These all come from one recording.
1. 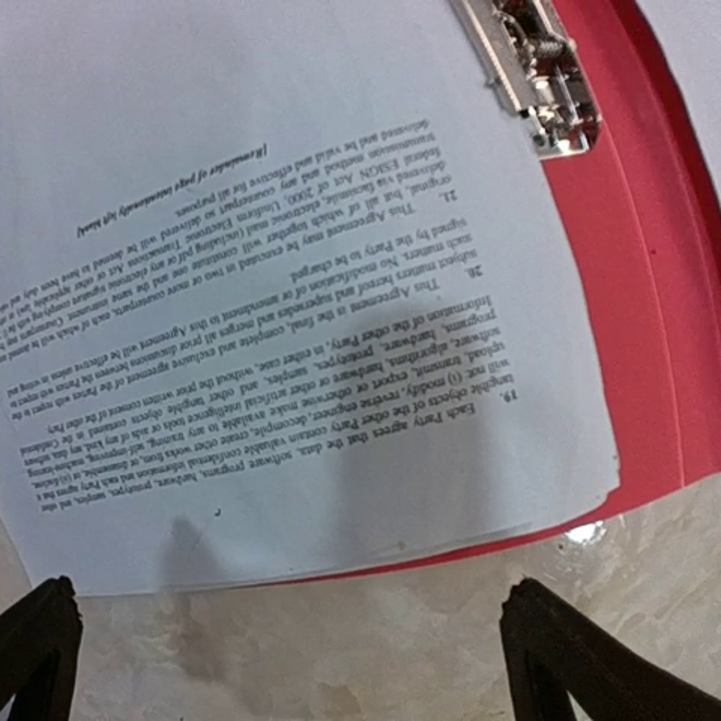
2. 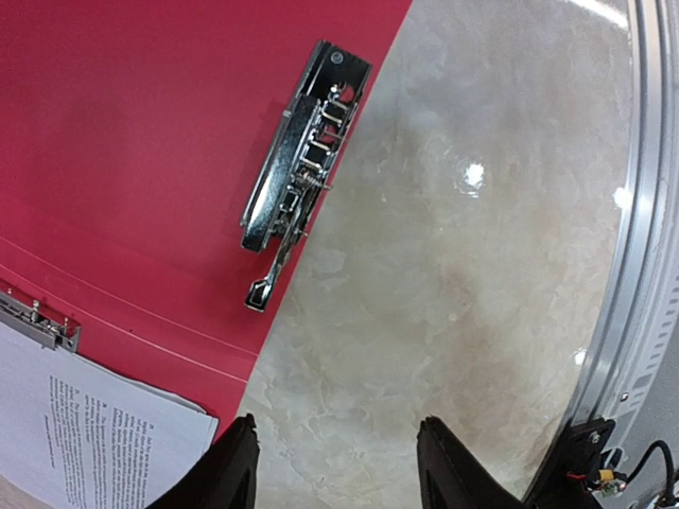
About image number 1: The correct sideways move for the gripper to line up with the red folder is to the right.
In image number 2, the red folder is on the left.
